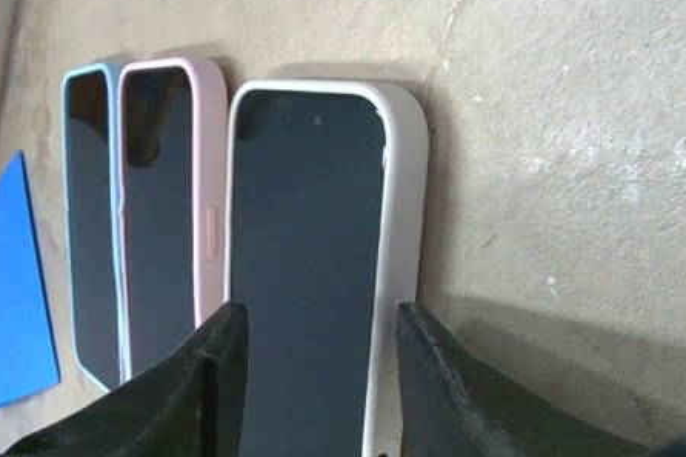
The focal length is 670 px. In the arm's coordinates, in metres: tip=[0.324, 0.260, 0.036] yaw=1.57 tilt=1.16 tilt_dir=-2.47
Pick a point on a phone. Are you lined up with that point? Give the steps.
Phone: pixel (328, 150)
Spot straight below the gripper: (367, 308)
Error right in the picture ≈ -0.013 m
Error up in the picture ≈ 0.037 m
Picture right, in the arm's axes = (cos(yaw), sin(yaw)) = (cos(1.57), sin(1.57)) = (0.001, 1.000)
Picture up, in the arm's axes = (-sin(yaw), cos(yaw)) = (-1.000, 0.001)
Move = error right × picture right + error up × picture up = -0.013 × (0.001, 1.000) + 0.037 × (-1.000, 0.001) = (-0.037, -0.013) m
Target = tip + move = (0.324, 0.260) + (-0.037, -0.013) = (0.287, 0.247) m
Length of the move = √((-0.037)² + (-0.013)²) = 0.039 m
Lined up (within 0.02 m)? 0.039 ≥ 0.02, so no
